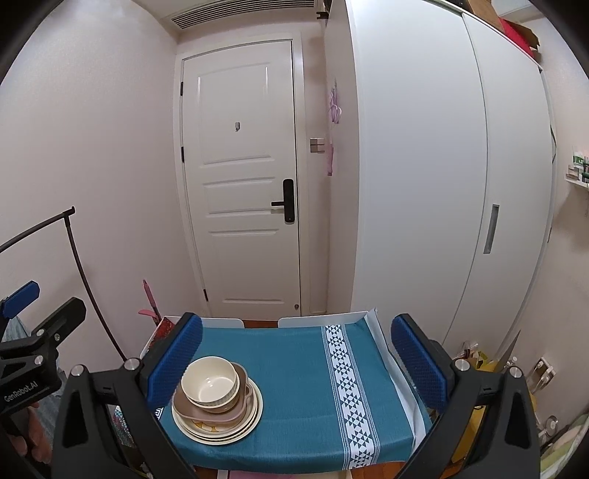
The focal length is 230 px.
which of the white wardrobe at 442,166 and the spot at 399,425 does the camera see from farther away The white wardrobe at 442,166 is the farther one.
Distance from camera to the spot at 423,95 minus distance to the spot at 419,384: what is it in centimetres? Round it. 38 cm.
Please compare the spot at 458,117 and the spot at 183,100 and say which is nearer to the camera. The nearer one is the spot at 458,117.
